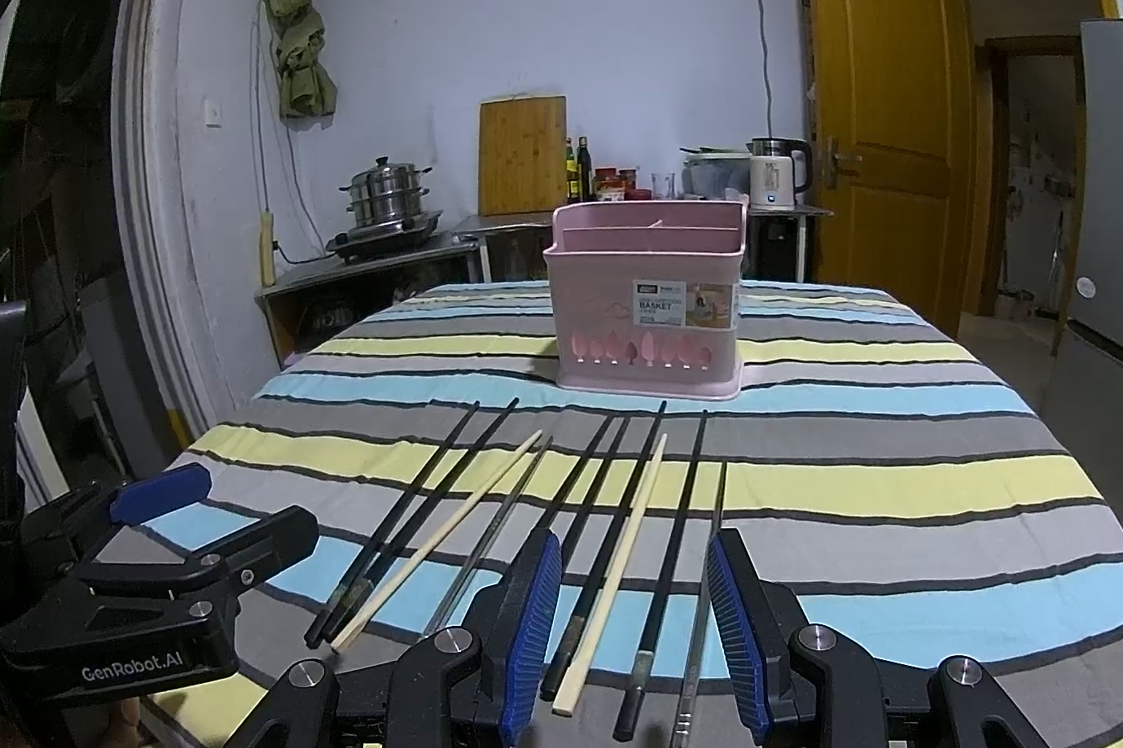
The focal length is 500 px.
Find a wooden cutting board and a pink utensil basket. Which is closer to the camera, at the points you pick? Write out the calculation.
Wooden cutting board: at (522, 134), depth: about 154.4 cm
Pink utensil basket: at (644, 282), depth: about 34.4 cm
Compare the depths: 34.4 < 154.4
Closer to the camera: pink utensil basket
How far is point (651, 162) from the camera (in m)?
1.708
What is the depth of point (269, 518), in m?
0.131
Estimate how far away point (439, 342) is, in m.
0.512
